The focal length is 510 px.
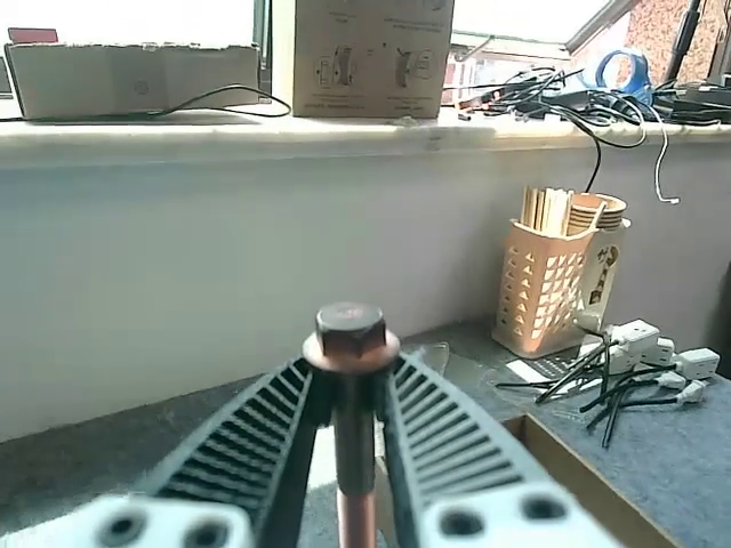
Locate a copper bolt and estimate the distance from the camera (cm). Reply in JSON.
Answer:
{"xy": [351, 389], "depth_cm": 11.6}

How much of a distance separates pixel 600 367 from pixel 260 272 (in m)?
0.402

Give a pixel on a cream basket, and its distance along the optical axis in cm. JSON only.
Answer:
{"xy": [551, 287], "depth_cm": 59.6}

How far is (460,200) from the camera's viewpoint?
62.9 cm

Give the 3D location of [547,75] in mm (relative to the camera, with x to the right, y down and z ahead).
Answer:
(251, -272, 714)

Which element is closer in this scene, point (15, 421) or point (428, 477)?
point (428, 477)

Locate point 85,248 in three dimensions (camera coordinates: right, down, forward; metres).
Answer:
(-0.231, -0.020, 0.426)

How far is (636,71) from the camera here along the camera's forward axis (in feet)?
2.499

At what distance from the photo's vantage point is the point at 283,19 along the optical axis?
505mm

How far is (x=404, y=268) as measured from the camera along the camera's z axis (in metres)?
0.620

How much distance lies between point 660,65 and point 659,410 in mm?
961

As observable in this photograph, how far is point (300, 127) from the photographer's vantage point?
0.467m

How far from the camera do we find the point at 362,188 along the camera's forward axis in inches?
21.59

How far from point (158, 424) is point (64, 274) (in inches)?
6.26

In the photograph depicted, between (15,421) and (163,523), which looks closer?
(163,523)

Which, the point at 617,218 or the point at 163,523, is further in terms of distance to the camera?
the point at 617,218

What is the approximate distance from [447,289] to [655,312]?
1.534ft

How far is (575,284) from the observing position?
620 millimetres

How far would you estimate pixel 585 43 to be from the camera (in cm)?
129.4
